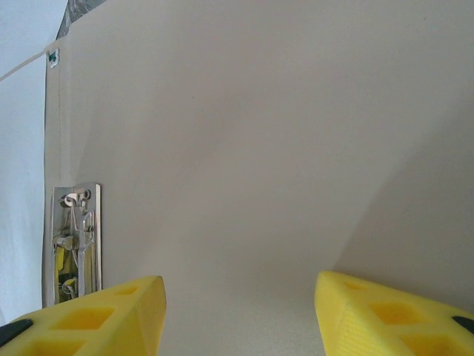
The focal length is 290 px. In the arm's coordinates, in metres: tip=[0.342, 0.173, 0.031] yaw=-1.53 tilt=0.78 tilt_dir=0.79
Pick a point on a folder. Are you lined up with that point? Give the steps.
Folder: at (281, 148)
Spot straight below the gripper: (263, 278)
Error right in the picture ≈ 0.009 m
Error up in the picture ≈ 0.047 m
Picture right, in the arm's axes = (cos(yaw), sin(yaw)) = (cos(-1.53), sin(-1.53)) = (0.041, -0.999)
Picture up, in the arm's axes = (-sin(yaw), cos(yaw)) = (0.999, 0.041)
Move = error right × picture right + error up × picture up = 0.009 × (0.041, -0.999) + 0.047 × (0.999, 0.041) = (0.047, -0.007) m
Target = tip + move = (0.342, 0.173) + (0.047, -0.007) = (0.389, 0.166) m
Length of the move = √(0.047² + (-0.007)²) = 0.048 m
Lined up (within 0.02 m)? 0.048 ≥ 0.02, so no
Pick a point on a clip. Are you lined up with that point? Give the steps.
Clip: at (75, 245)
Spot straight below the gripper: (263, 278)
Error right in the picture ≈ -0.122 m
Error up in the picture ≈ 0.005 m
Picture right, in the arm's axes = (cos(yaw), sin(yaw)) = (cos(-1.53), sin(-1.53)) = (0.041, -0.999)
Picture up, in the arm's axes = (-sin(yaw), cos(yaw)) = (0.999, 0.041)
Move = error right × picture right + error up × picture up = -0.122 × (0.041, -0.999) + 0.005 × (0.999, 0.041) = (0.000, 0.122) m
Target = tip + move = (0.342, 0.173) + (0.000, 0.122) = (0.342, 0.295) m
Length of the move = √(0.000² + 0.122²) = 0.122 m
Lined up (within 0.02 m)? 0.122 ≥ 0.02, so no
